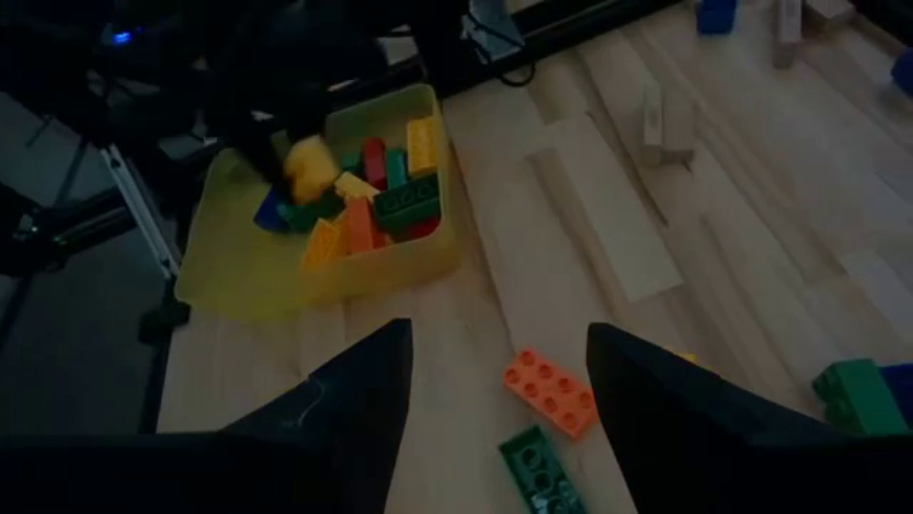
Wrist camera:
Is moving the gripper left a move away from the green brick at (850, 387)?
Yes.
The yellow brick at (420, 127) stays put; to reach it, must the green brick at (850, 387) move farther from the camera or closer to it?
Farther.
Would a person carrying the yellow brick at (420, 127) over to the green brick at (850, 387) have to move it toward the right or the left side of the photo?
Right.
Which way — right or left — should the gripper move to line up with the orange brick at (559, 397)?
Right.
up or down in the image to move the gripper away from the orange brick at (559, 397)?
Up.
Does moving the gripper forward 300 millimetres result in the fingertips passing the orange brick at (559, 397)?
Yes.
